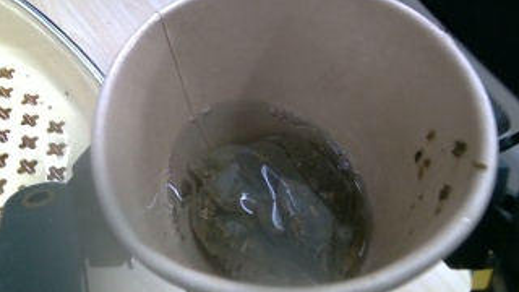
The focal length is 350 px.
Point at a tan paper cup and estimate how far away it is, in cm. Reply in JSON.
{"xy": [307, 44], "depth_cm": 11.1}
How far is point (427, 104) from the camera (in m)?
0.09
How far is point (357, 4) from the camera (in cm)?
9.1
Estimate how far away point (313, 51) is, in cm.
11.2
